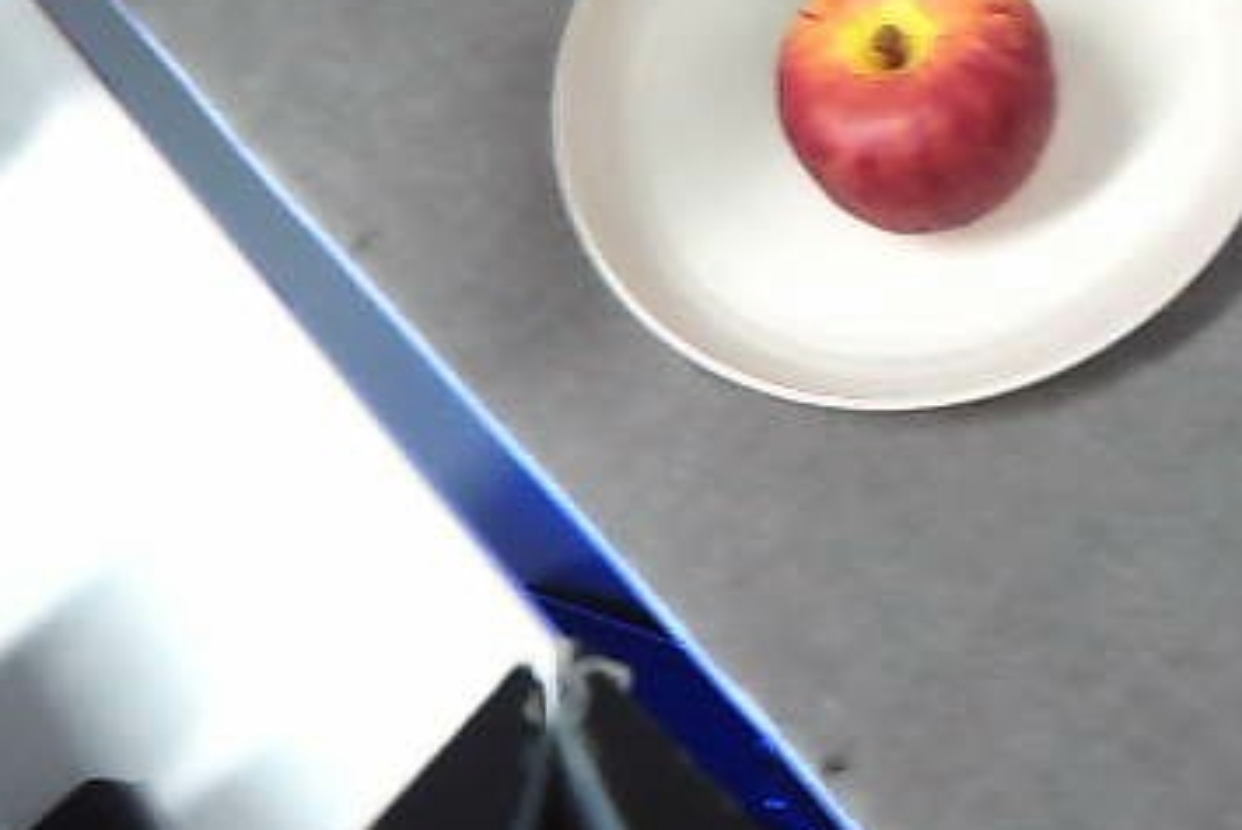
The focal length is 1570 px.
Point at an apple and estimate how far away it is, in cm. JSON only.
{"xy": [914, 64], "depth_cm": 39.2}
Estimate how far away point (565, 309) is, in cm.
47.5
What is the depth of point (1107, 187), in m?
0.430
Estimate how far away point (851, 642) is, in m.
0.421
